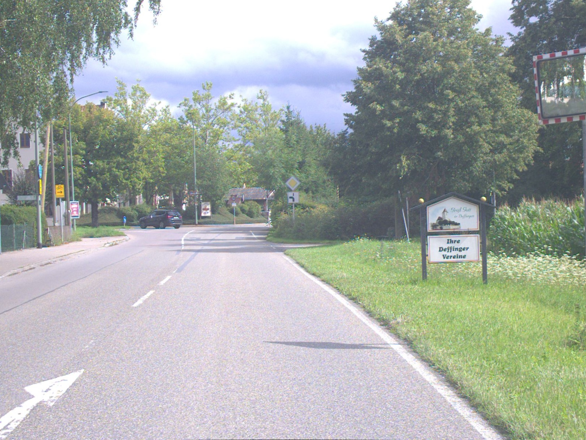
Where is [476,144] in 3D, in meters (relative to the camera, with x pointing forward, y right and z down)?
(47.81, 6.99, -2.85)

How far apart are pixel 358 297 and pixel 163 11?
16466 mm

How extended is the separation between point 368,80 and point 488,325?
3741cm

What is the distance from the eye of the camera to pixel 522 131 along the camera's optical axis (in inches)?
1968

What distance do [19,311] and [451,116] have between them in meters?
31.0

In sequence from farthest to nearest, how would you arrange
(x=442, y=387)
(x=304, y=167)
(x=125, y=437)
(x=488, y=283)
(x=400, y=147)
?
1. (x=304, y=167)
2. (x=400, y=147)
3. (x=488, y=283)
4. (x=442, y=387)
5. (x=125, y=437)

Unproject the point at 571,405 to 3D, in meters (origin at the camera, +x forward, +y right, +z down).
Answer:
(8.80, 1.95, 1.29)

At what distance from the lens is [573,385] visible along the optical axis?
31.9 ft

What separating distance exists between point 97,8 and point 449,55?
22520 millimetres

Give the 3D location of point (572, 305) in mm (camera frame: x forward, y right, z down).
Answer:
(18215, 4049, 1236)

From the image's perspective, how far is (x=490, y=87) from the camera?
161 ft

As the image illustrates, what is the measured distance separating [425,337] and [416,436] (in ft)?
17.3

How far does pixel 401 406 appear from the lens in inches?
369

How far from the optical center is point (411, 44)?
161 ft

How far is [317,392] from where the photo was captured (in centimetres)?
998

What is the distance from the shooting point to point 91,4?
98.1ft

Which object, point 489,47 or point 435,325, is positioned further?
point 489,47

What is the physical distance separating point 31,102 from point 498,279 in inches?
479

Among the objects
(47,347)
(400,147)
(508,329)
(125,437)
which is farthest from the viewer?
(400,147)

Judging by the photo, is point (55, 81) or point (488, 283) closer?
point (488, 283)

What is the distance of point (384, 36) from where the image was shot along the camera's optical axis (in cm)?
5074

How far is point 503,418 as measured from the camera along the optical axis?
8.56 m

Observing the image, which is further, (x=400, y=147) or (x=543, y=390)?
(x=400, y=147)
